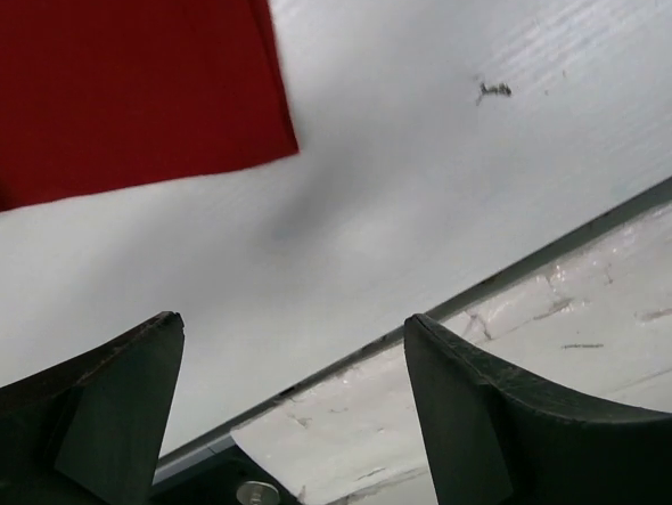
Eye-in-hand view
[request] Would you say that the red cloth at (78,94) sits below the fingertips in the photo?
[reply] no
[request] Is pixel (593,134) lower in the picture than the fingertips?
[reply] no
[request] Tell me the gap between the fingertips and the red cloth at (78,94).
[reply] 13 cm
